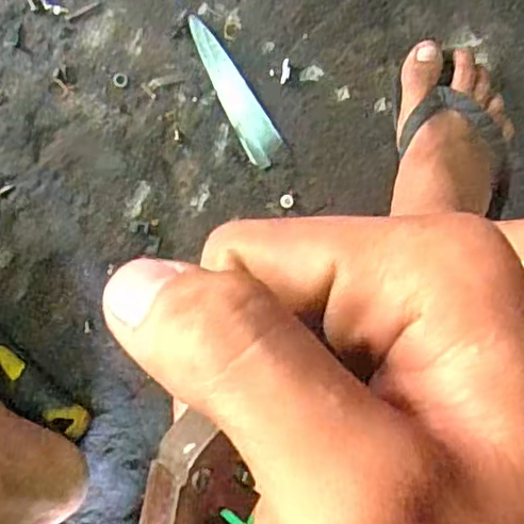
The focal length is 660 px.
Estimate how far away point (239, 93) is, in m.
0.573
